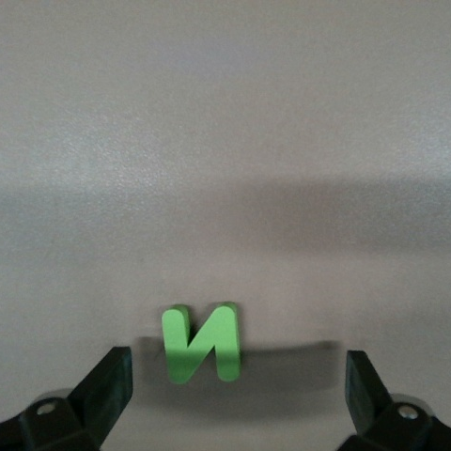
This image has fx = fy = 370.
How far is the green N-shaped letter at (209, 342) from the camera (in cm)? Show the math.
Real span ≈ 3.0 cm
Opposite edges: (165, 345), (239, 341)
Apparent span = √((239 − 165)² + (345 − 341)²) = 74 px
Distance from the camera = focal length × real span ÷ apparent span = 370 × 3.0 ÷ 74 = 15.0 cm
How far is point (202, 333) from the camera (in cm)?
14.7
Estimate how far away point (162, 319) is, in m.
0.147
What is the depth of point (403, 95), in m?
0.143
